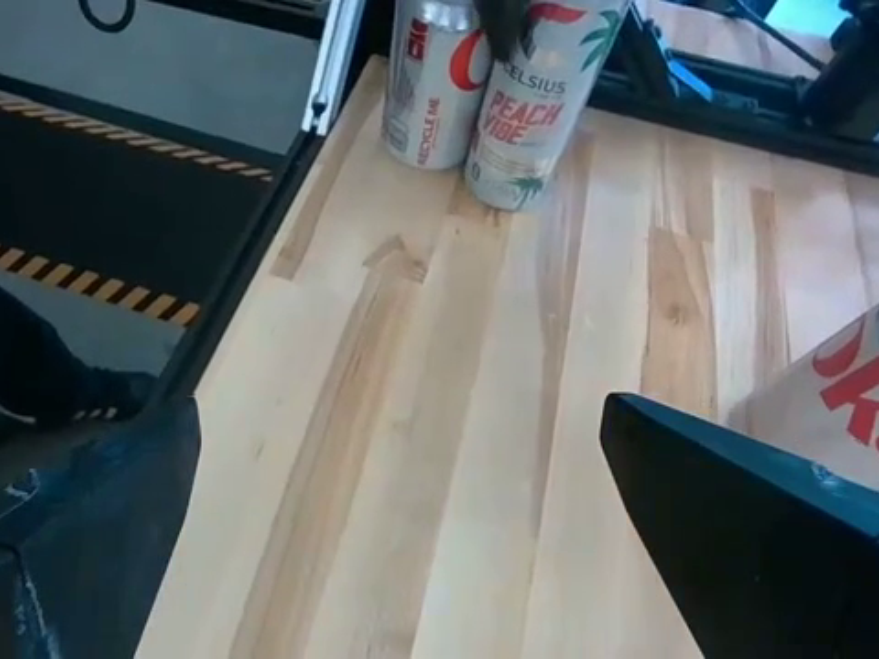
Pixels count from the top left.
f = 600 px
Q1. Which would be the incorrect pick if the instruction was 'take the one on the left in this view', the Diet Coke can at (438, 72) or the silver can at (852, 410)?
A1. The silver can

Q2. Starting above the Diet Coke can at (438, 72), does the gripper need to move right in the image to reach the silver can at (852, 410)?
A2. Yes

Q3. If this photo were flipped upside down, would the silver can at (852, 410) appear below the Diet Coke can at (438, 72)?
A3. No

